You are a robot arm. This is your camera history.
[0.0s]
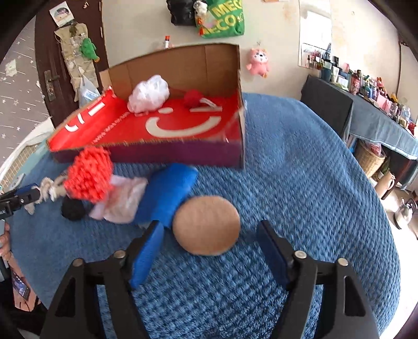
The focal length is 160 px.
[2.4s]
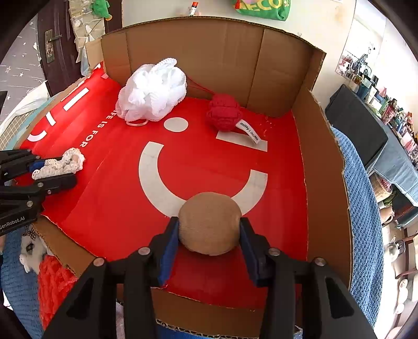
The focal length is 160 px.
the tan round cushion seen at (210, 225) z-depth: 0.113m
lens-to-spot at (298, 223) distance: 0.115m
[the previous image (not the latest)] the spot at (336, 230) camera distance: 0.110m
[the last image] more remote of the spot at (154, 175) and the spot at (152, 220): the spot at (154, 175)
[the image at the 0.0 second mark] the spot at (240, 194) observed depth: 0.151m
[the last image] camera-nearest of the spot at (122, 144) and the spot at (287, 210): the spot at (287, 210)
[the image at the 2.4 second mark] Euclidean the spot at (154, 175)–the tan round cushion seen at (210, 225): 0.076m
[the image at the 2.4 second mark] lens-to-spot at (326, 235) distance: 0.077m
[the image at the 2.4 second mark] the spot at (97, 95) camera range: 0.205m
